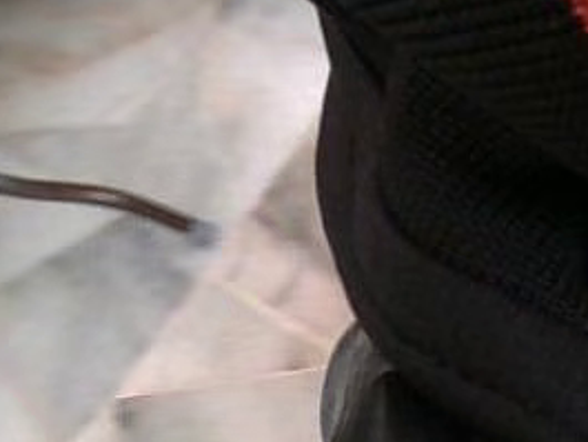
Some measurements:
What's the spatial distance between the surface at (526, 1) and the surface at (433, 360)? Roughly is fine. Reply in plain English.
Straight-line distance, the surface at (526, 1) to the surface at (433, 360): 26mm.
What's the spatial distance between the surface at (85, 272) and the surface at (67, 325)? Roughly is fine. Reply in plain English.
Straight-line distance, the surface at (85, 272) to the surface at (67, 325): 65mm.
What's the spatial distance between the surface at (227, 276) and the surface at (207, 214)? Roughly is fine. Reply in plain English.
Straight-line distance, the surface at (227, 276) to the surface at (207, 214): 91mm.
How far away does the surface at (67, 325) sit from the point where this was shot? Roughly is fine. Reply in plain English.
Seen from the camera, the surface at (67, 325) lies at a depth of 942mm.
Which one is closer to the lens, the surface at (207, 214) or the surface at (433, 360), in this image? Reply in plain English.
Of the two, the surface at (207, 214) and the surface at (433, 360), the one nearest the camera is the surface at (433, 360).
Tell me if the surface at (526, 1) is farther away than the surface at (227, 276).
No
